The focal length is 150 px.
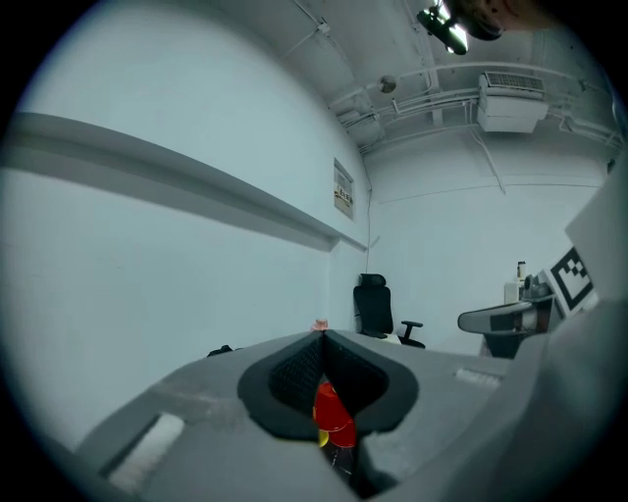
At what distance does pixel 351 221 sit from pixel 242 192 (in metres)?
1.086

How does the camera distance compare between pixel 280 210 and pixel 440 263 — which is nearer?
pixel 280 210

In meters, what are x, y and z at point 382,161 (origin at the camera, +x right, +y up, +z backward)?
(0.968, 1.435, -1.928)

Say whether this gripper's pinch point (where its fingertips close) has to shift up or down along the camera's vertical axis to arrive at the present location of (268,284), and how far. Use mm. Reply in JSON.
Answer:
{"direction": "down", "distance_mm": 123}

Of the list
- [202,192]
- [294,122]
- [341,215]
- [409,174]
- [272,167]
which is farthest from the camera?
[409,174]

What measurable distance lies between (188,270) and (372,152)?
267.7 centimetres

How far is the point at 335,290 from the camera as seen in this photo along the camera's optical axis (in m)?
1.304

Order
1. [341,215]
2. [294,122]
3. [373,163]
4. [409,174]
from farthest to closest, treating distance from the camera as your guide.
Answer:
1. [373,163]
2. [409,174]
3. [341,215]
4. [294,122]

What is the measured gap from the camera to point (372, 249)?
6.119ft

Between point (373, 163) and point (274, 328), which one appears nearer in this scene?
point (274, 328)

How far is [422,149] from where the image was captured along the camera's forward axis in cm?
156.0

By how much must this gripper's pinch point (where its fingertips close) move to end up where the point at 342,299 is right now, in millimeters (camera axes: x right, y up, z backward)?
(221, -368, -1241)

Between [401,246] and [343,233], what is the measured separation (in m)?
0.857

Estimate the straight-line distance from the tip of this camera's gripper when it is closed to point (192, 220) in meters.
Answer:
0.724

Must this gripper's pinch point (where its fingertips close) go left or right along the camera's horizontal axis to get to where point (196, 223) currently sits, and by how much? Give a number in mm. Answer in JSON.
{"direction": "left", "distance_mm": 547}

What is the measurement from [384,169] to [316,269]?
1.838 metres

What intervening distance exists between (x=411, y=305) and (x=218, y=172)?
1998 mm

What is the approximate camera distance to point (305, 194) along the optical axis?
2.975 ft

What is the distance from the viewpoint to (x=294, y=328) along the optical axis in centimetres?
97.6

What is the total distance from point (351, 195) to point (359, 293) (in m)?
1.115

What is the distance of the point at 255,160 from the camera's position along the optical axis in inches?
24.05

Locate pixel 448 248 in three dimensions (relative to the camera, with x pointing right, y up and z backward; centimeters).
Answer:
(143.9, 7.3, -132.1)

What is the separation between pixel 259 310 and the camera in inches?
30.39

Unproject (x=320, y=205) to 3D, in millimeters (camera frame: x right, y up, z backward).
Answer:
(13, 359, -1031)

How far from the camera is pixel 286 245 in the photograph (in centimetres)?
96.8

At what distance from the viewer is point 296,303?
1.014 metres

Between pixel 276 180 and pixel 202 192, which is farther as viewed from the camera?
pixel 276 180
